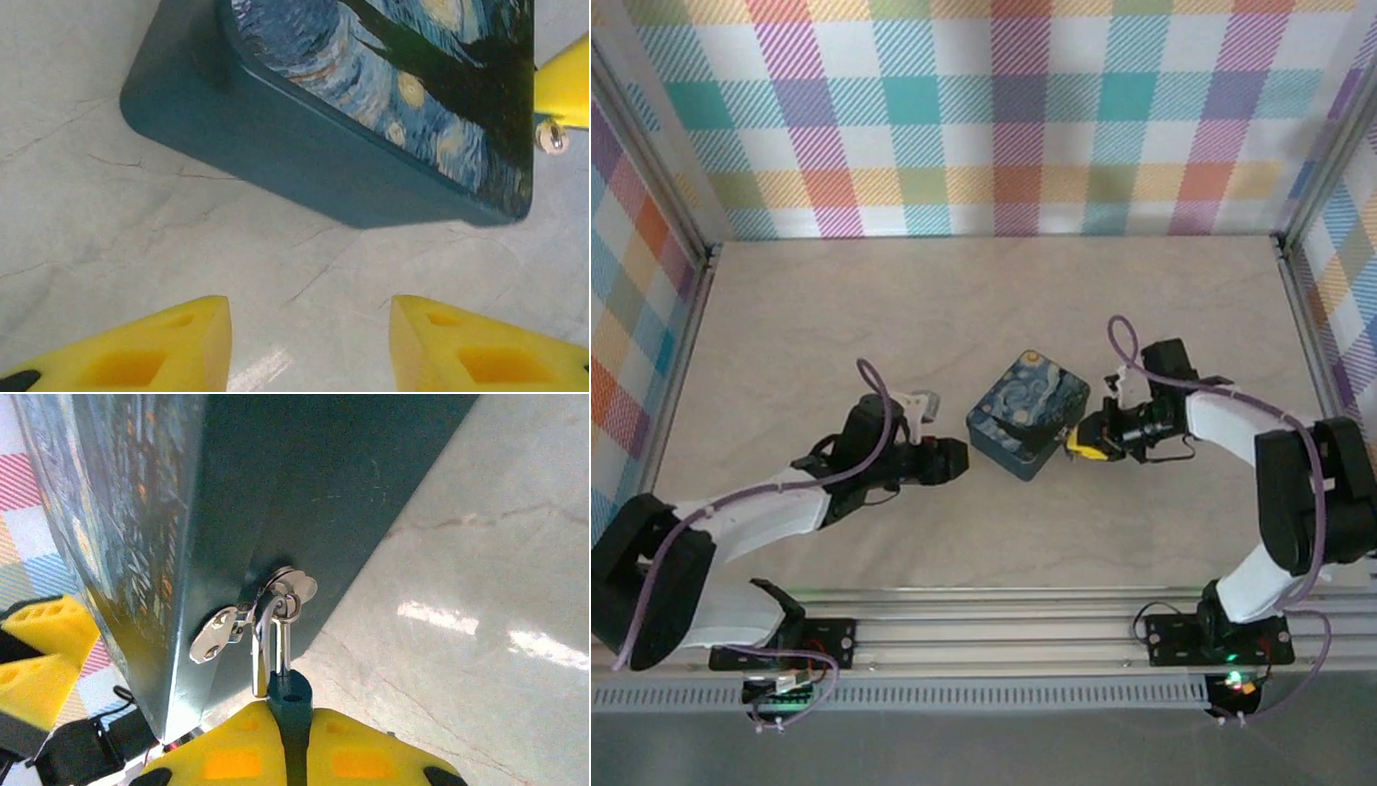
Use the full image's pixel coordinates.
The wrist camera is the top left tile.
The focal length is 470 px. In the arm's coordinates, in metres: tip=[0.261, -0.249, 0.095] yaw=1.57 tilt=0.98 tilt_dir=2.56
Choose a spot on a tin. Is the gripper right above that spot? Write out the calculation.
Tin: pixel (397, 0)
Spot straight below the gripper: (157, 311)
Offset right in the image: about 0.031 m
Offset up in the image: about 0.087 m
Image right, in the arm's axes = (cos(yaw), sin(yaw)) = (cos(1.57), sin(1.57)) = (0.001, 1.000)
Image up, in the arm's axes = (-sin(yaw), cos(yaw)) = (-1.000, 0.001)
Move = offset right * image right + offset up * image up = 0.031 * (0.001, 1.000) + 0.087 * (-1.000, 0.001) = (-0.087, 0.031) m
Goal = tip + move = (0.261, -0.249) + (-0.087, 0.031) = (0.174, -0.218) m
Length of the move = sqrt((-0.087)^2 + 0.031^2) = 0.092 m
Lined up (within 0.02 m)? 0.092 >= 0.02, so no
